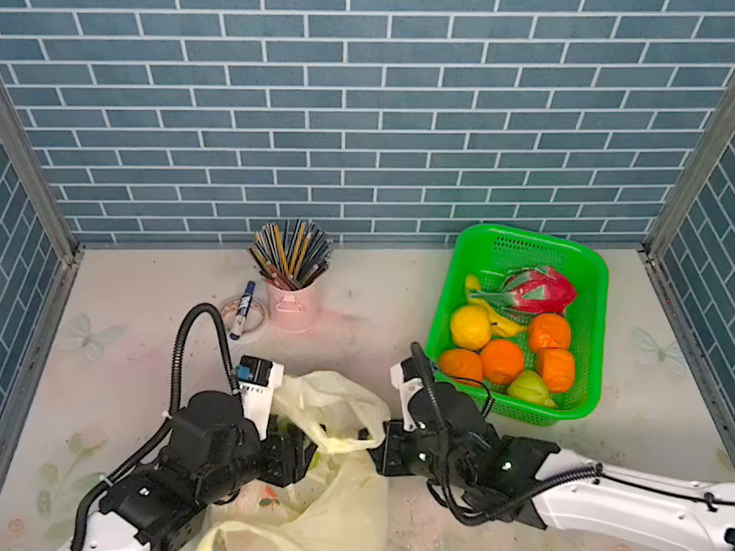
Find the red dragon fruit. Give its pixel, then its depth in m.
(533, 290), 1.065 m
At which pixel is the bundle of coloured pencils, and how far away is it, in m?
(292, 255), 1.056 m
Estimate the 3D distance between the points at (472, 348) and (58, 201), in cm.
81.7
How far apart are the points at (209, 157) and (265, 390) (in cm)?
54.9
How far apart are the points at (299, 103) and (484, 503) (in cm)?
69.6
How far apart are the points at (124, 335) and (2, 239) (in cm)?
25.6
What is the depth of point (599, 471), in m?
0.559
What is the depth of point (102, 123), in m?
1.054
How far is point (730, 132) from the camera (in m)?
1.044
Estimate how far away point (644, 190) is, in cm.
117.3
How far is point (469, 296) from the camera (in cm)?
111.0
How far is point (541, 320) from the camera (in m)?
1.060
